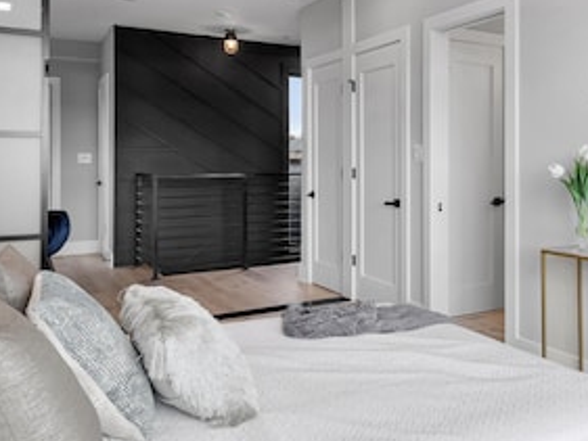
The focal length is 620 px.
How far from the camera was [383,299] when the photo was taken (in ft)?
15.9

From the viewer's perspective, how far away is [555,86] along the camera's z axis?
10.1ft

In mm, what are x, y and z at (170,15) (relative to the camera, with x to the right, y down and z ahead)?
(-1202, -2081, 6381)

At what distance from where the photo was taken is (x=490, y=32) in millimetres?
4482

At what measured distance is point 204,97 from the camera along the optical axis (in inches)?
291

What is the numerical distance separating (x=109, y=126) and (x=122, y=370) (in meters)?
5.84

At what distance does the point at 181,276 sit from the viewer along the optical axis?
675 centimetres

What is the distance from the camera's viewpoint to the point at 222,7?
5932 mm

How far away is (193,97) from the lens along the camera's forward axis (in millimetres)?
7340

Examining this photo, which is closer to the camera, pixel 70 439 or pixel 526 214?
pixel 70 439

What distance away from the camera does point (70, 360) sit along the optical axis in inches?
62.5

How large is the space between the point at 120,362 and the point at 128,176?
5717mm

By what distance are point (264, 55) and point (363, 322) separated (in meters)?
5.58

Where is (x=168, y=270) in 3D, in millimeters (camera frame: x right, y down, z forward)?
(-1244, 487, 6948)

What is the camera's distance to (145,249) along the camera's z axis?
7.28m

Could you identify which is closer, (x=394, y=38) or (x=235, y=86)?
(x=394, y=38)

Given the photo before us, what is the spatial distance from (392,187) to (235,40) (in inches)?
114

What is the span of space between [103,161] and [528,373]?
6537 mm

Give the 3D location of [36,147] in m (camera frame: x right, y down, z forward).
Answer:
(-1.54, -0.48, 4.16)

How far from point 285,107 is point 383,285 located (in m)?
3.45

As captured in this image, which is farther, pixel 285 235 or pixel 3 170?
pixel 285 235

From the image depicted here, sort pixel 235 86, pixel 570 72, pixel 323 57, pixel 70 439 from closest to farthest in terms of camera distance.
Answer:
pixel 70 439
pixel 570 72
pixel 323 57
pixel 235 86

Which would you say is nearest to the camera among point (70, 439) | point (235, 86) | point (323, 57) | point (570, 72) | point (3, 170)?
point (70, 439)
